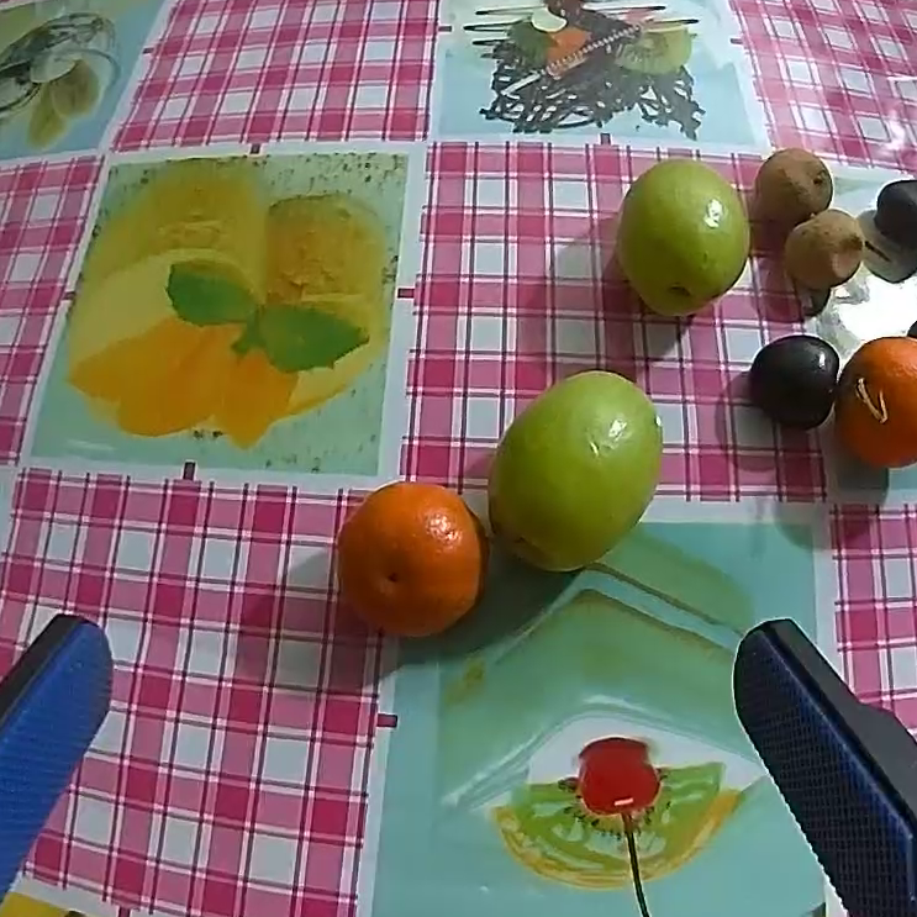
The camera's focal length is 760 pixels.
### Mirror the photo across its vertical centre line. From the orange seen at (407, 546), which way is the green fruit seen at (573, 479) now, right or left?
left

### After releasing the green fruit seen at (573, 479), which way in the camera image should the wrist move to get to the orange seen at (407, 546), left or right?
left

